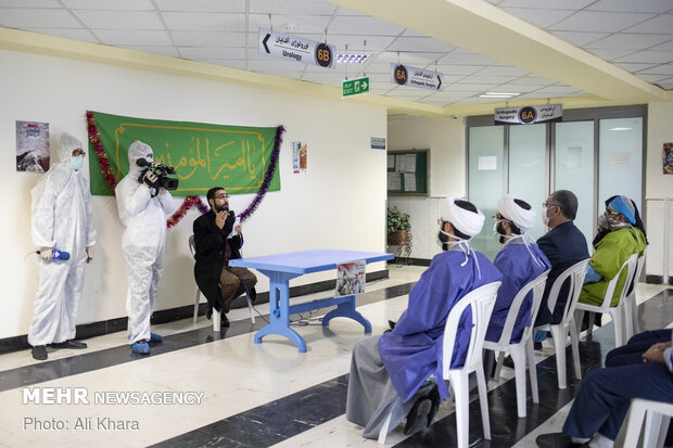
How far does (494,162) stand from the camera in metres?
10.2

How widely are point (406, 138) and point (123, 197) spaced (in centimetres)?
673

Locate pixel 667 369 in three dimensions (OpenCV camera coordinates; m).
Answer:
(1.37, 0.60, 2.53)

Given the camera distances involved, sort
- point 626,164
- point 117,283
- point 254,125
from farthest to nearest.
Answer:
1. point 626,164
2. point 254,125
3. point 117,283

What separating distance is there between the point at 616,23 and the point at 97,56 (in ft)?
14.6

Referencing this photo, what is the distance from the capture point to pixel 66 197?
5023 millimetres

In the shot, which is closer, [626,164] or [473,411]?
[473,411]

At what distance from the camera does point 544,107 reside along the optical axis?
27.8 ft

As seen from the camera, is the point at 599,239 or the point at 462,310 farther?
the point at 599,239

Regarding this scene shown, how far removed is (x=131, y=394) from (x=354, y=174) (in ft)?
17.1

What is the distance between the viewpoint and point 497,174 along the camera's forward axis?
33.5 feet

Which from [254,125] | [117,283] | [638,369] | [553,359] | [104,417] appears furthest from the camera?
[254,125]

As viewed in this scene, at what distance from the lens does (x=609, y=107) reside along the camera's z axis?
9.16 metres

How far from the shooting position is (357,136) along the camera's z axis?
28.5 feet

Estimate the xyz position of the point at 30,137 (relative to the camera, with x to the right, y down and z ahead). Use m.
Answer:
(-2.59, -0.74, 5.18)

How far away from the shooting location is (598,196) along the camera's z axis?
370 inches

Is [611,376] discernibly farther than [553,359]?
No

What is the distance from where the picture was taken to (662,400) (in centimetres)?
248

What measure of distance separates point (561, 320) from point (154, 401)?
275cm

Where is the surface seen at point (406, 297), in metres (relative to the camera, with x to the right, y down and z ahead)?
(0.87, 0.92, 7.58)

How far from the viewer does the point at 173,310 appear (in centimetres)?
631

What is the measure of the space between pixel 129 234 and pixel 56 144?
42.5 inches

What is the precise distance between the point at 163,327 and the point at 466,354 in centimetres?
378
